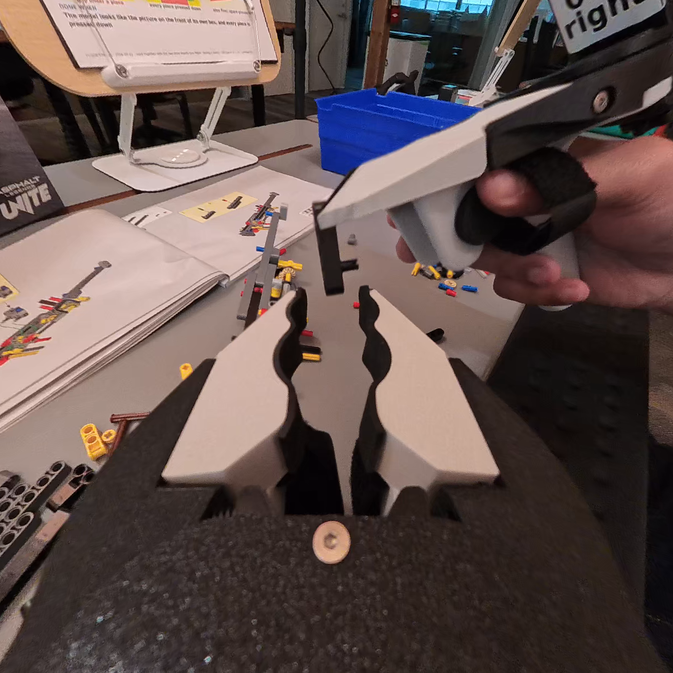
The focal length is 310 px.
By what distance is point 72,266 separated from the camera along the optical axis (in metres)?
0.292

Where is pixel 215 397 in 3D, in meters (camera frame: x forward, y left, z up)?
(0.082, 0.032, -0.016)

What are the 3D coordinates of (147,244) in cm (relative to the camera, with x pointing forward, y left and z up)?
(31.7, 19.6, 9.7)

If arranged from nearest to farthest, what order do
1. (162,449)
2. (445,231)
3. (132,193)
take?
1. (162,449)
2. (445,231)
3. (132,193)

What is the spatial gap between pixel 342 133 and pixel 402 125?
4.09 inches

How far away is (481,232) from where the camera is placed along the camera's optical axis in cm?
13.2

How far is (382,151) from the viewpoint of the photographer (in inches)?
18.53

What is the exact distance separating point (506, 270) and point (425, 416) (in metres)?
0.129

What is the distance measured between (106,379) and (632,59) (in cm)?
31.7

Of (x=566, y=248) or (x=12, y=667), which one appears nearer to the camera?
(x=12, y=667)

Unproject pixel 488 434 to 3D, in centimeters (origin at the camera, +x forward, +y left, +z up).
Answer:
(7.3, -3.6, -2.3)

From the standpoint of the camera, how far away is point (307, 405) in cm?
22.2

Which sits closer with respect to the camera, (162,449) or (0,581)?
(162,449)

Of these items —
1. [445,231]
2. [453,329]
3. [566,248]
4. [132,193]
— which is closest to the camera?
[445,231]

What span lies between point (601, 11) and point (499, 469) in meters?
0.202

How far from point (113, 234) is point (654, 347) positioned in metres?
1.890

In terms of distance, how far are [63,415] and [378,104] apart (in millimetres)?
707

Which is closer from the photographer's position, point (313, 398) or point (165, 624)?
point (165, 624)

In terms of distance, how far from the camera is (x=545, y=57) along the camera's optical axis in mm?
3076

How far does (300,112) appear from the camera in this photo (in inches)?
30.97

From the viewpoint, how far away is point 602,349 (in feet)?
0.831

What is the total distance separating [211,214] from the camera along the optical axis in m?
0.392

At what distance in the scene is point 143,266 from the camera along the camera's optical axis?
296 mm
